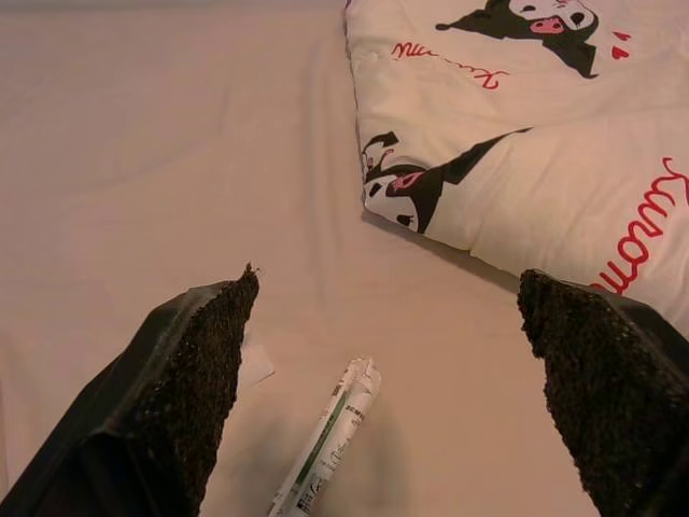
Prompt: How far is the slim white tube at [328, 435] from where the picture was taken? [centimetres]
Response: 31.2

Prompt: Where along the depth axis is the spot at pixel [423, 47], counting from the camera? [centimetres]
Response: 54.6

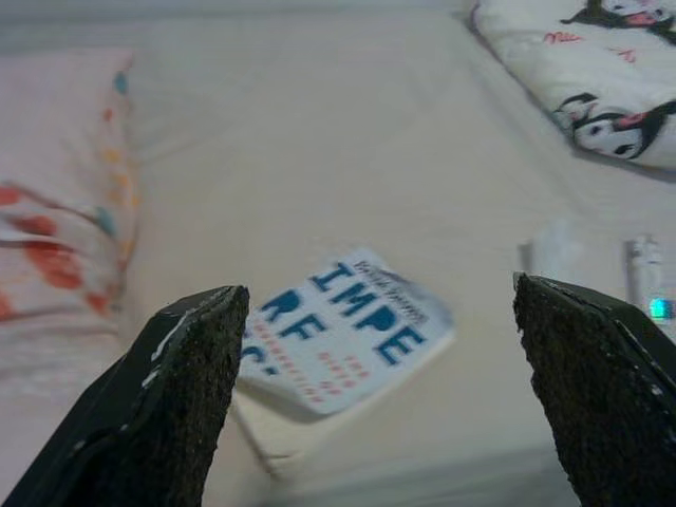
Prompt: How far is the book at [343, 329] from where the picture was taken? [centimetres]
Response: 40.1

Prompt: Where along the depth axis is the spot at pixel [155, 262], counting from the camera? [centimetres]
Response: 45.2

